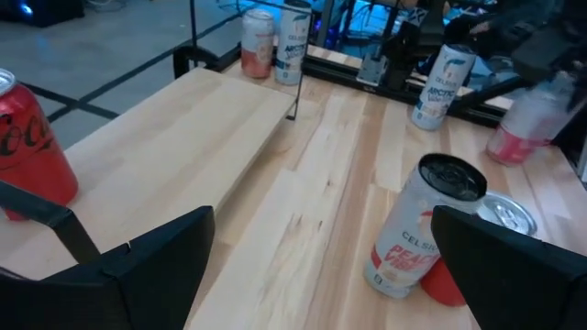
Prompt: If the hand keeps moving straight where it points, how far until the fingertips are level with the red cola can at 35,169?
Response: Roughly 133 mm.

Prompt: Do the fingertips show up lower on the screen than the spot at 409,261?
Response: No.

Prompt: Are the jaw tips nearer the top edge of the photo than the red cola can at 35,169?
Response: No.

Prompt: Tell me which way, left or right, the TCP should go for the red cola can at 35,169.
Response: Left.

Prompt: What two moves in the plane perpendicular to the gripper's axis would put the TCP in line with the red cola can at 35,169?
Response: Left: 228 mm, then down: 29 mm.

